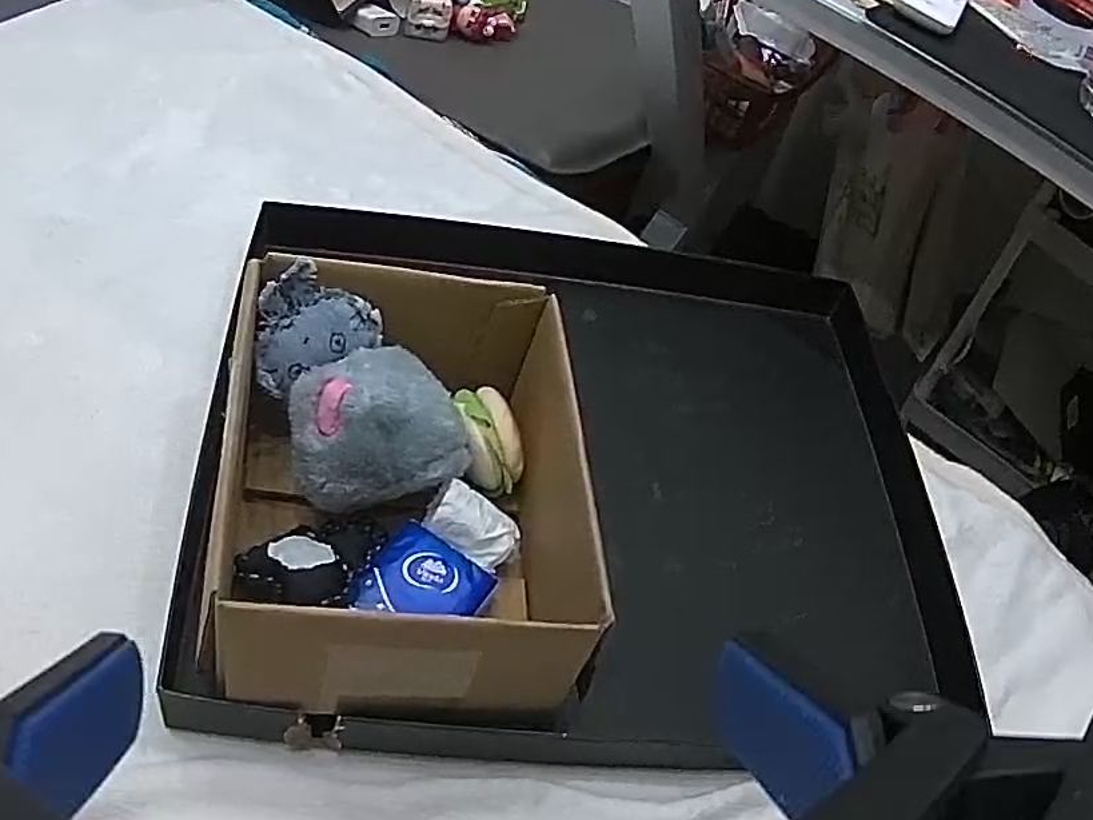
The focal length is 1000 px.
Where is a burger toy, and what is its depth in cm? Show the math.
Position in the image: (501, 441)
Edge pixels: (480, 385), (502, 497)
Size in pixels = √((502 - 480)² + (497 - 385)²) = 114 px
Actual size ≈ 5.9 cm
Depth = focal length × actual size / size in pixels = 1000 × 5.9 / 114 = 51.8 cm
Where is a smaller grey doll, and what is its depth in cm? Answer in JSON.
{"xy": [314, 327], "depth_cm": 49.1}
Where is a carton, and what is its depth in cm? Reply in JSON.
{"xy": [407, 655], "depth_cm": 37.9}
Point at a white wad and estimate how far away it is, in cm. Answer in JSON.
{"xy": [481, 521], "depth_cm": 46.9}
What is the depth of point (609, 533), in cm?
53.5
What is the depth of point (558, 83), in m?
0.96
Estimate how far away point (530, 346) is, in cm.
52.7
